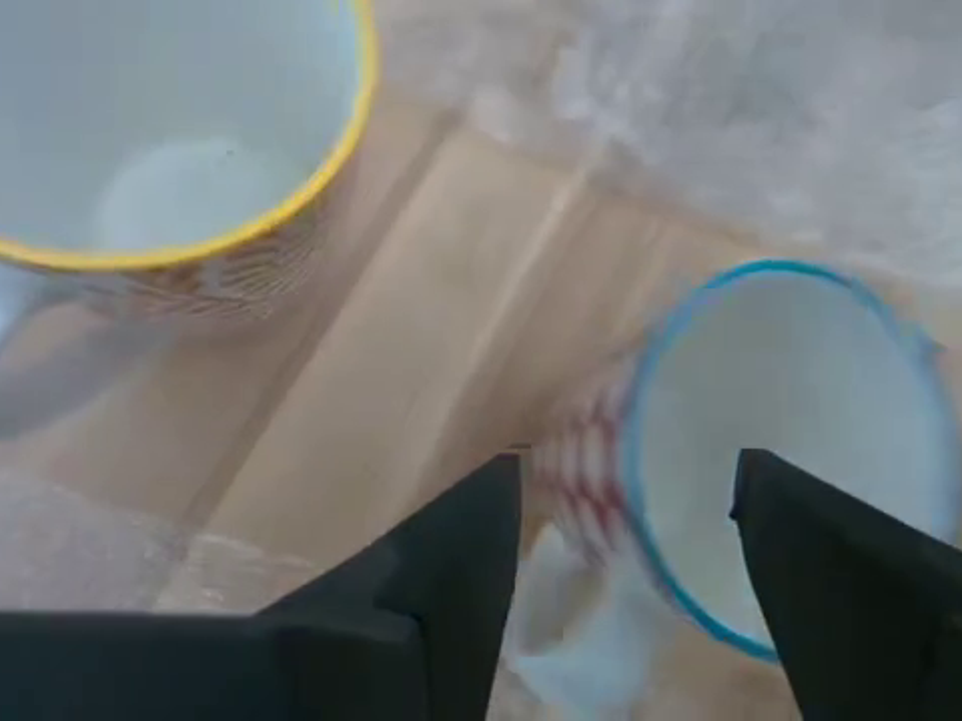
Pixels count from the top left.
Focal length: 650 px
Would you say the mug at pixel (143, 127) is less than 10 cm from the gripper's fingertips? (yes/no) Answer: No.
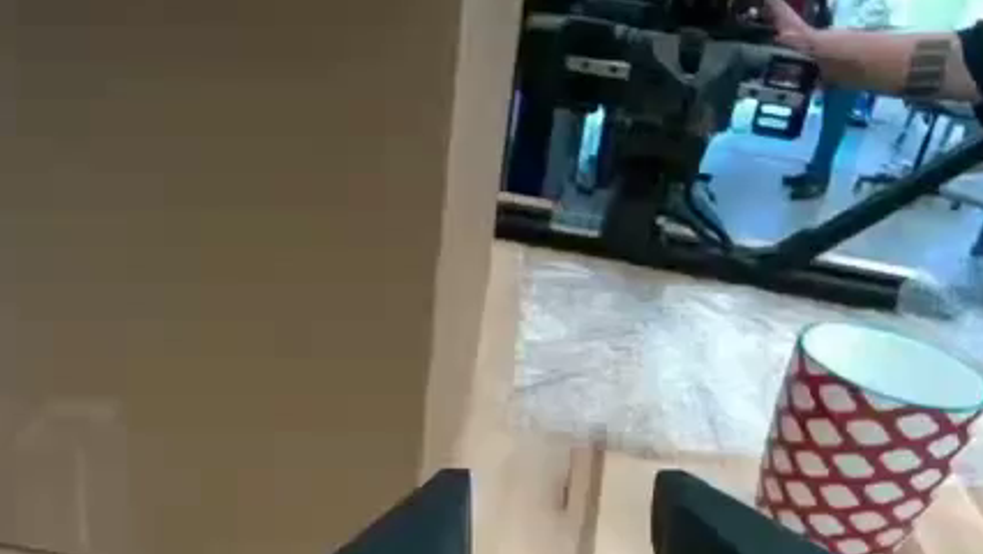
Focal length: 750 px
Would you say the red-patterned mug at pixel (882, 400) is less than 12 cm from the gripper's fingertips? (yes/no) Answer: No.
